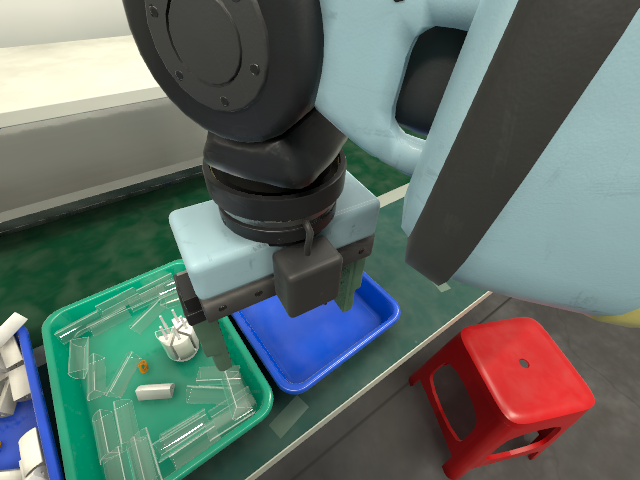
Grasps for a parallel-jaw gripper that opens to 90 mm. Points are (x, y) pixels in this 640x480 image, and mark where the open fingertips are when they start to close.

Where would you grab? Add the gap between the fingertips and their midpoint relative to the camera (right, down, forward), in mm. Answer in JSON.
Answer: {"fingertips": [[127, 389], [184, 391]], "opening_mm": 73, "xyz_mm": [-214, 196, 422]}

